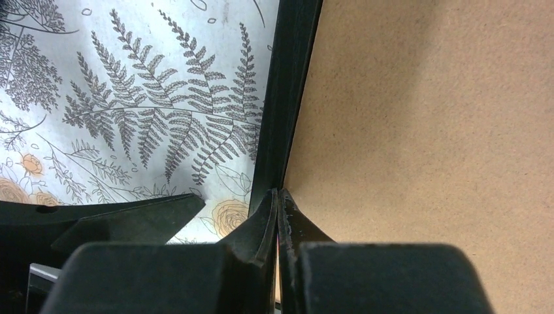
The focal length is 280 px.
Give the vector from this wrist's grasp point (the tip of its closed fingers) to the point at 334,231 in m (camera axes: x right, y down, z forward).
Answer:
(0.031, 0.021, 0.006)

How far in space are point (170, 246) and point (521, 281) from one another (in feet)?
0.580

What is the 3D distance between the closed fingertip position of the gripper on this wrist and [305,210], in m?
0.018

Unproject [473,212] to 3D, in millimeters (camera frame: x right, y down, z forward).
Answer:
(90, 24, 130)

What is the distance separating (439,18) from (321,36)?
0.142 ft

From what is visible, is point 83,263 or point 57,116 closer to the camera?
point 83,263

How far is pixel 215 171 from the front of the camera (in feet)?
0.567

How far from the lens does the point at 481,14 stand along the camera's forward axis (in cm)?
9.8

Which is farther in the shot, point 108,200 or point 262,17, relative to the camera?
point 108,200

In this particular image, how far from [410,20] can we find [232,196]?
0.429ft

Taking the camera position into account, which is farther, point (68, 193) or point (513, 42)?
point (68, 193)

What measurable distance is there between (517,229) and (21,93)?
0.982 feet

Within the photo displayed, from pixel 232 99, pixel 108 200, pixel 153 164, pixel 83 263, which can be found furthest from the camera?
pixel 108 200

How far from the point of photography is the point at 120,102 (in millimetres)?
170

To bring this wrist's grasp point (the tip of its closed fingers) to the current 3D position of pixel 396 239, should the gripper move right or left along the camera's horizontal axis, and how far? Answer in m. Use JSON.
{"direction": "right", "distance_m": 0.062}

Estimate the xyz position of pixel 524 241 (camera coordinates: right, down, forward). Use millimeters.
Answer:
(113, 37, 129)

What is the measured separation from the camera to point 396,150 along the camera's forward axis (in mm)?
127

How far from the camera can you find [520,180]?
0.118 m

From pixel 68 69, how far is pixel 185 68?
81 millimetres

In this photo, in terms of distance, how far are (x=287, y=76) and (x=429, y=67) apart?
5.7 centimetres

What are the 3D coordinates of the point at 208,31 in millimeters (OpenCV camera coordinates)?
(-35, -63, 137)

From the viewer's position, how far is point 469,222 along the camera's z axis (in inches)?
5.20

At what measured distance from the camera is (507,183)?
12.0cm

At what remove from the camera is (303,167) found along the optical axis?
14.3 cm

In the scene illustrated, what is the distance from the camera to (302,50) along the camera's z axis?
0.117 meters

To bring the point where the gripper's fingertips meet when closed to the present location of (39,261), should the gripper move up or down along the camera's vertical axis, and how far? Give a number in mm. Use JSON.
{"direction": "down", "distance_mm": 33}

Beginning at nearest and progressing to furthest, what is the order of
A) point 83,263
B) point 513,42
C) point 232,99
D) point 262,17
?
1. point 83,263
2. point 513,42
3. point 262,17
4. point 232,99
